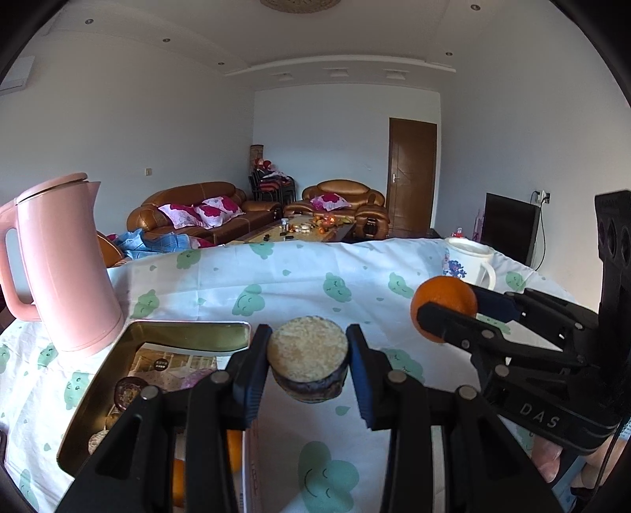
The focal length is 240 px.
Comparing how far pixel (263, 300) and pixel (486, 156) are from the camera, the farther is pixel (486, 156).
Comparing how far pixel (218, 79) and pixel (164, 272) are from the camera, the nearer is pixel (164, 272).
From where the picture was taken, pixel (248, 317) is about 12.8 inches away.
Pixel (361, 401) has a depth from the camera of 3.1 inches.
Pixel (263, 300) and pixel (218, 79) are 165.3 inches apart.
The camera is separated from pixel (205, 206) by 100.0 inches.
In the real scene, pixel (164, 272) and pixel (205, 206) are separated by 98.4 inches, point to point.
